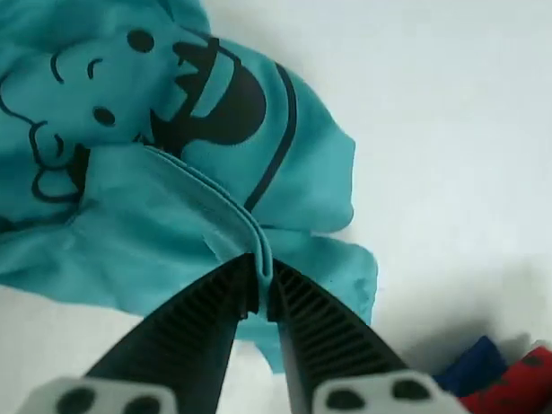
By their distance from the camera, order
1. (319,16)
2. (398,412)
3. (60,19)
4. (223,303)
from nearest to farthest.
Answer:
(398,412)
(223,303)
(60,19)
(319,16)

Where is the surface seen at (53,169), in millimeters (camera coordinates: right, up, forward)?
(-109, 19, 202)

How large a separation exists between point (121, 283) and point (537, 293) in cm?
26.6

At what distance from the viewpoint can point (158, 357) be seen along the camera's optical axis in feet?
0.28

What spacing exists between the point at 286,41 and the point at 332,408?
0.679 ft

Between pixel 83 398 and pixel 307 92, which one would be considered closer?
pixel 83 398

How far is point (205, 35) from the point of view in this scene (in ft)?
0.67

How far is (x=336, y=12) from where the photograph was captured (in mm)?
237

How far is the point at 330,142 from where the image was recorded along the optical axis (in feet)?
0.71

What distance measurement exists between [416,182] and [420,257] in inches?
1.87

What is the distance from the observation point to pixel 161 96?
0.674ft

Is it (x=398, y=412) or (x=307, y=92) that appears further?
(x=307, y=92)

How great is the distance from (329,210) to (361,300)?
0.06m

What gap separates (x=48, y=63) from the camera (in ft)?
0.64

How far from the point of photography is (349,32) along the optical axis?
0.784ft

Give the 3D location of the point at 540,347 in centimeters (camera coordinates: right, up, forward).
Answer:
(15.6, -8.3, 23.6)

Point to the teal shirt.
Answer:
[120, 210]

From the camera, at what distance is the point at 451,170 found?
0.26 m
